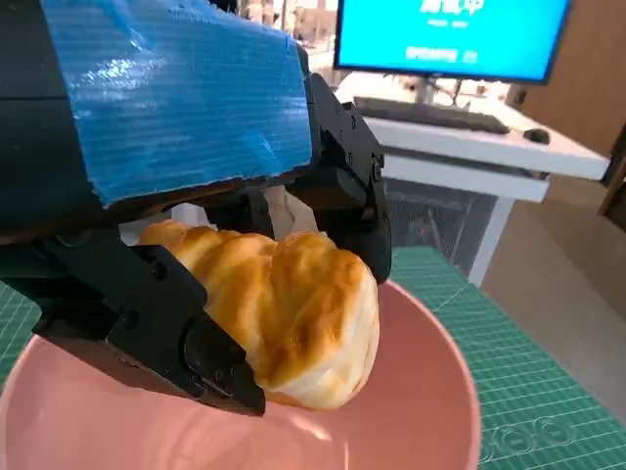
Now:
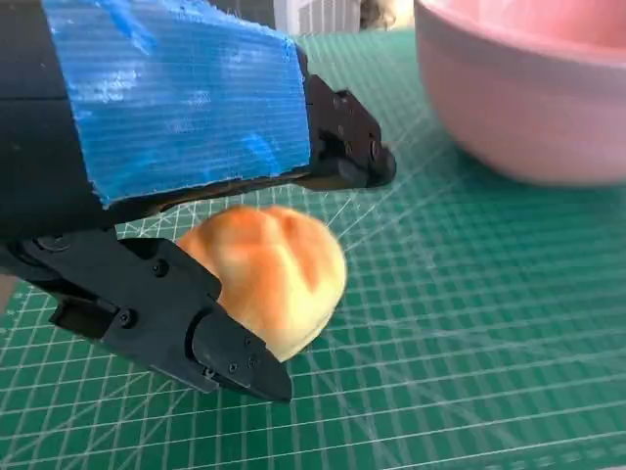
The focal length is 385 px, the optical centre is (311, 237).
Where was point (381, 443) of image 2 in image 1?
out of view
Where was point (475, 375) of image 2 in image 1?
out of view
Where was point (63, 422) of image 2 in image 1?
out of view
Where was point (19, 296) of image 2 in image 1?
out of view
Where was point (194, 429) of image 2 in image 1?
out of view
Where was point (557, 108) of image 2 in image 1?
out of view
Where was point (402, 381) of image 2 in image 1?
out of view
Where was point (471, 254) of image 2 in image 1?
out of view
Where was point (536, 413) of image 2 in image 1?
out of view
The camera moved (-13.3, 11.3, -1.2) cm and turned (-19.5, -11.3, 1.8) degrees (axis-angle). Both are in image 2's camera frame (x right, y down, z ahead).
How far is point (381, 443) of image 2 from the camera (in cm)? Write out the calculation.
Same point in image 1: out of view, so can't triangulate
Depth ~ 13.9 cm
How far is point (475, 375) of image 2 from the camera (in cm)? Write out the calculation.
Same point in image 1: out of view, so can't triangulate
Depth ~ 15.5 cm
